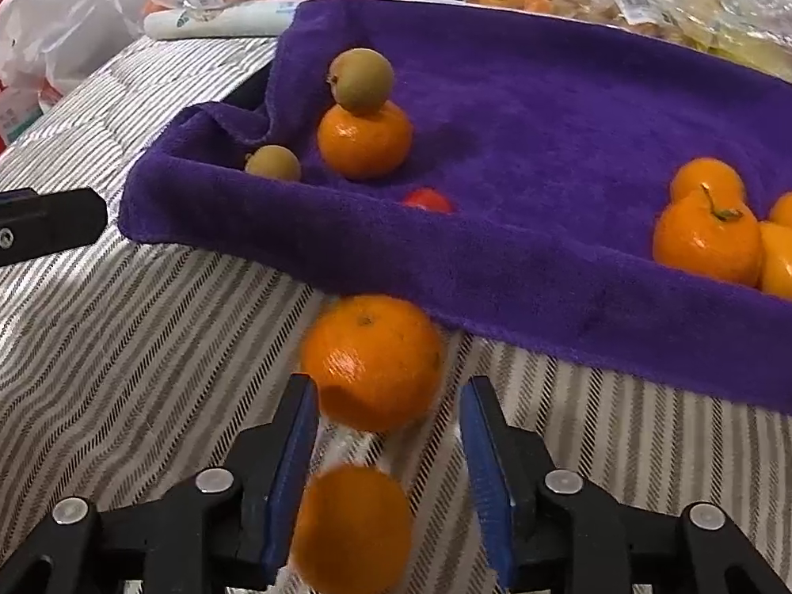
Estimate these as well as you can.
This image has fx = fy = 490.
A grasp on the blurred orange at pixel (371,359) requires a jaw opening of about 42 mm.
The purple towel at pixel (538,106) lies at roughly 256 mm from the camera.
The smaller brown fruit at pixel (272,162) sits 205 mm from the camera.
